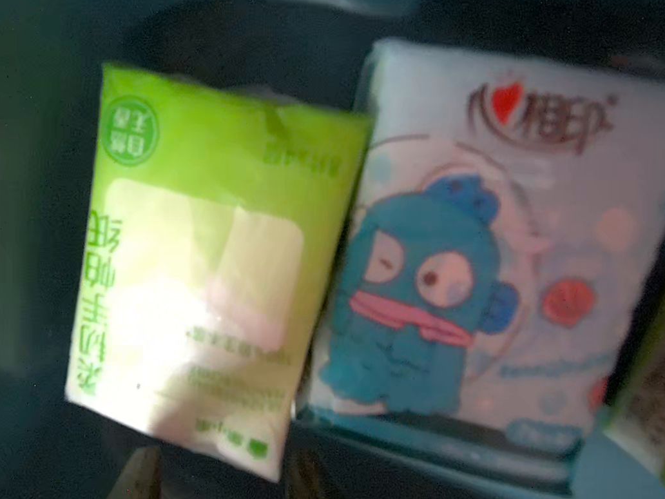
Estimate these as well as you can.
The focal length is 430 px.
<question>Looking at this photo, what's the depth of the light green pocket tissue pack @ (203, 264)? (in inches) Format: JSON</question>
<answer>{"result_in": 3.2}</answer>
<question>How far off is the spot at pixel (113, 323) from the light green pocket tissue pack @ (203, 264)? (in inches) Format: JSON</question>
<answer>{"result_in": 0.9}</answer>
<question>Find out if the spot at pixel (451, 183) is farther than 7.2 in from the camera
Format: JSON</question>
<answer>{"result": false}</answer>
